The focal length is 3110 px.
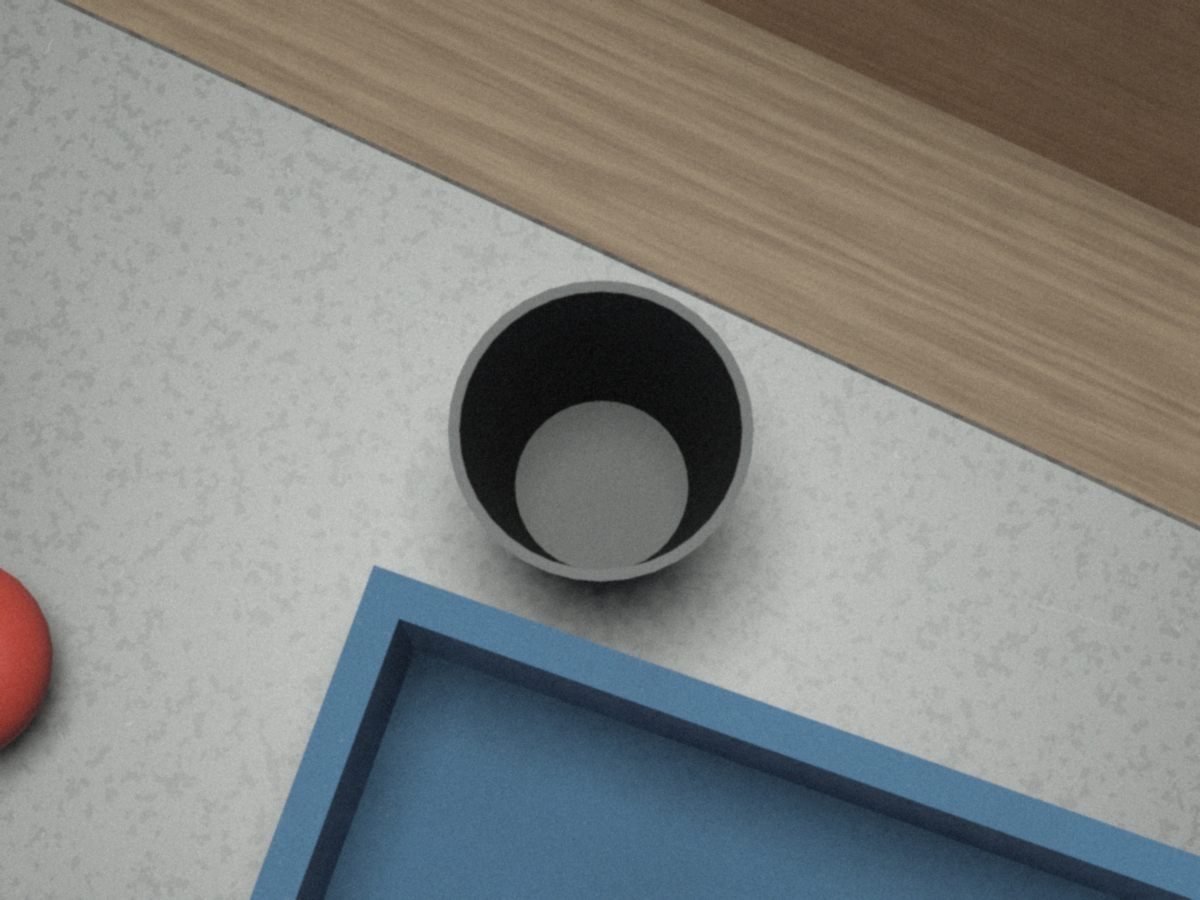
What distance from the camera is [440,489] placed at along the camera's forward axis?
35.92 inches

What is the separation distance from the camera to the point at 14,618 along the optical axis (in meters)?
0.86

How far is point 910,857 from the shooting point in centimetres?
89.0

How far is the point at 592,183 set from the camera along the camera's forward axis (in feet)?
5.74

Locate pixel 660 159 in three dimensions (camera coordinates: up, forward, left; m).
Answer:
(0.164, 1.750, -0.034)

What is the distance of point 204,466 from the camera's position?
91.4 centimetres

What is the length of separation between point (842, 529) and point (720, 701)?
10.2 centimetres

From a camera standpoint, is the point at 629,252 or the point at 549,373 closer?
the point at 549,373

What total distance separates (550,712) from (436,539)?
2.41 inches

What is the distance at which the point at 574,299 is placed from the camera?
0.83 m

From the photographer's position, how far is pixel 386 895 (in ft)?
2.92

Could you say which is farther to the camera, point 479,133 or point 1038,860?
point 479,133

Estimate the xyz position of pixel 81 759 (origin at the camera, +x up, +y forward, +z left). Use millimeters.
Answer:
(-90, 899, 150)

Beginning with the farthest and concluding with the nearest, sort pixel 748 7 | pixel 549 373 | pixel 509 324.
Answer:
pixel 748 7 → pixel 549 373 → pixel 509 324

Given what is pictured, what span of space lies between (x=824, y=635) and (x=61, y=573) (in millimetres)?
224

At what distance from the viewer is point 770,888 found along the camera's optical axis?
88.9 cm

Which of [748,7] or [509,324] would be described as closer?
[509,324]

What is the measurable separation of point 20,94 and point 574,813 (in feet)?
0.89

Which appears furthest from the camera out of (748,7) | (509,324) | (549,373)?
(748,7)

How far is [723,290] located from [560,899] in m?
0.88

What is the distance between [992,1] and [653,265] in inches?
10.83

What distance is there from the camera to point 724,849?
891 millimetres

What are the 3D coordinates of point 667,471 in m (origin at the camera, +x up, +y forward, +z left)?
(-0.006, 0.909, -0.020)
